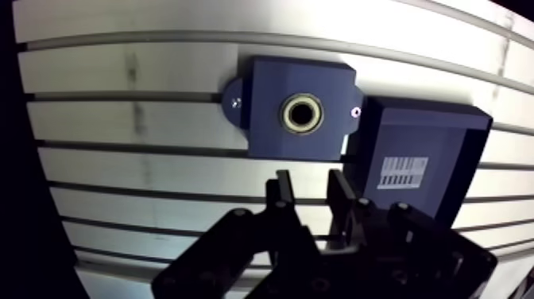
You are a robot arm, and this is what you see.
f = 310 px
Prompt: State which way the dark shallow tray @ (477, 151) must move sideways for it to be horizontally centred in the photo. Return JSON.
Response: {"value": "left"}

Prompt: Is the dark blue housing less wide than 6 centimeters? Return JSON.
Response: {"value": false}

Prompt: If the dark blue housing stays put, which way does the dark shallow tray @ (477, 151) go to reach it, right or left? Return JSON.
Response: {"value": "left"}

Prompt: How must the bearing @ (302, 114) translate in the camera frame (left/right, up/down, forward/back) to arrive where the dark blue housing @ (270, 87) is? [cm] Count right and down and forward as positive. Return JSON.
Response: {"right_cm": -2.4, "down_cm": -1.8, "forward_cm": -1.1}

Prompt: The dark blue housing doesn't move. Which way, right or left, does the white barcode label need to travel in the image to reach it? Return JSON.
Response: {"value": "left"}

Prompt: The bearing is the goal: which vertical direction on screen gets the white barcode label there? Return JSON.
Response: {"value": "up"}

Prompt: To get the dark shallow tray @ (477, 151) to the dark blue housing, which way does it have to go in the frame: down or up? Return JSON.
Response: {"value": "up"}

